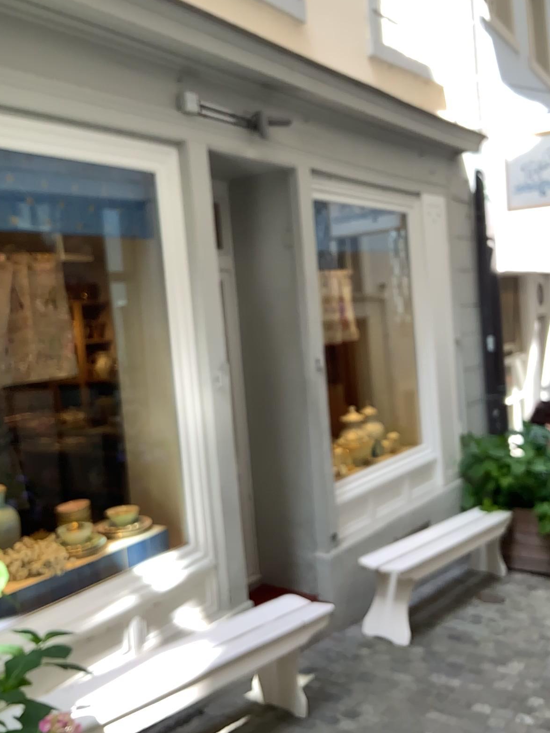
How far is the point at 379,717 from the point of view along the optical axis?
3389mm

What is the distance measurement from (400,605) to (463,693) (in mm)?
742

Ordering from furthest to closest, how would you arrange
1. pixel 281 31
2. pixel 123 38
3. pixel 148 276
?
pixel 281 31 → pixel 148 276 → pixel 123 38

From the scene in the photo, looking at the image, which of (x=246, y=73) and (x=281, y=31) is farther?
(x=281, y=31)

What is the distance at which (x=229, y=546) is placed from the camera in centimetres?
385

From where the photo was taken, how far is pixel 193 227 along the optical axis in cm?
364

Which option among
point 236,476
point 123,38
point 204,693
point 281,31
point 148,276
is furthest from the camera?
point 236,476

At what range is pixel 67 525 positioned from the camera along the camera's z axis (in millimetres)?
3527

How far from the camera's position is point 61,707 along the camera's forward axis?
230cm

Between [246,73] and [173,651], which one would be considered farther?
[246,73]

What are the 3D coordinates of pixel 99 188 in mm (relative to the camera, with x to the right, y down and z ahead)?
(-775, -785, 3384)

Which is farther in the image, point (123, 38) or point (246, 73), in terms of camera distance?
point (246, 73)

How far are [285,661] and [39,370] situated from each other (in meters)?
1.68

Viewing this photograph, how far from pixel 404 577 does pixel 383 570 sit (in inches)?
5.5

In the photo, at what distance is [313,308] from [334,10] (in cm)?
193

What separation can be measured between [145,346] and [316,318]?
1113mm

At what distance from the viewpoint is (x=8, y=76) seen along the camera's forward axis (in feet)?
9.13

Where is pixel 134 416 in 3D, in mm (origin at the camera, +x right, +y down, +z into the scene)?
(-704, 252, 3853)

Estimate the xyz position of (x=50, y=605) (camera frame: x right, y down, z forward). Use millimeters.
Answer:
(-868, 926, 2988)

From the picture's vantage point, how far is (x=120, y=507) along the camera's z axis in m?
3.83

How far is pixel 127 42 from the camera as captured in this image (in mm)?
3219

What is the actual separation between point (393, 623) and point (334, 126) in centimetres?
298

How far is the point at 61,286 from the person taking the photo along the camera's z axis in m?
3.55
